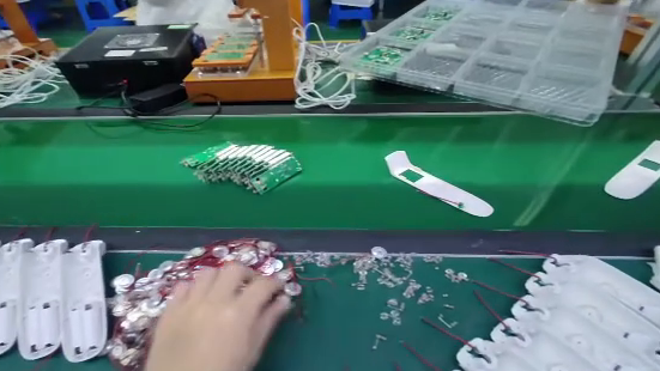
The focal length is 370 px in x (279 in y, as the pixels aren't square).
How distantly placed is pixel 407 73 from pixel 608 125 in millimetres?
415

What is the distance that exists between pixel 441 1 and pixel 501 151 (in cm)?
46.9

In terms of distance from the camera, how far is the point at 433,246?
16.39 inches

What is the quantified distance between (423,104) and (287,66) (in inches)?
10.64

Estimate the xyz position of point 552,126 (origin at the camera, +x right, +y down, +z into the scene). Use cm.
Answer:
(46.1, -16.7, 77.9)

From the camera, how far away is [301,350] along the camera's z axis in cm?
34.1

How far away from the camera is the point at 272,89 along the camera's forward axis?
2.085ft

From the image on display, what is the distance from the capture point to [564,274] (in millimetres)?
380

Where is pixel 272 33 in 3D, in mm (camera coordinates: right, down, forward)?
(-98, -346, 582)

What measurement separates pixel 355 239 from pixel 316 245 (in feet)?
0.14

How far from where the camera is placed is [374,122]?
80.5 centimetres

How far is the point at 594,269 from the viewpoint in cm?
38.3

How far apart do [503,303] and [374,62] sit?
0.46 m

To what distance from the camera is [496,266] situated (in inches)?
15.47

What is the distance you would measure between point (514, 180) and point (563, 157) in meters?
0.17

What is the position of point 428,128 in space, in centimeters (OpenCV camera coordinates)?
(20.9, -16.3, 78.2)

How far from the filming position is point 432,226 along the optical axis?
17.50 inches

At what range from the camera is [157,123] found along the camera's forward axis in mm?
637
